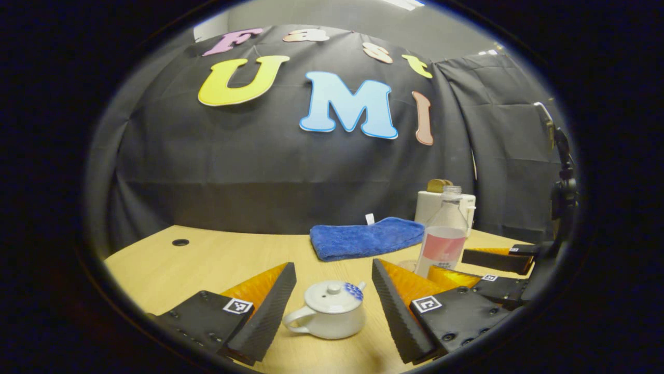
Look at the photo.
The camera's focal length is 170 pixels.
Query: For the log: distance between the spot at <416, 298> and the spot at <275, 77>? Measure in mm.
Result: 760 mm.
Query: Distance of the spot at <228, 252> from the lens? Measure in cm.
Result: 32.8 cm.
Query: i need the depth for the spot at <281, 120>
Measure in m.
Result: 0.493 m.
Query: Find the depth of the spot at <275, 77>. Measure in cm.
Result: 47.3 cm.
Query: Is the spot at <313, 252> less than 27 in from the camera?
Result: Yes.
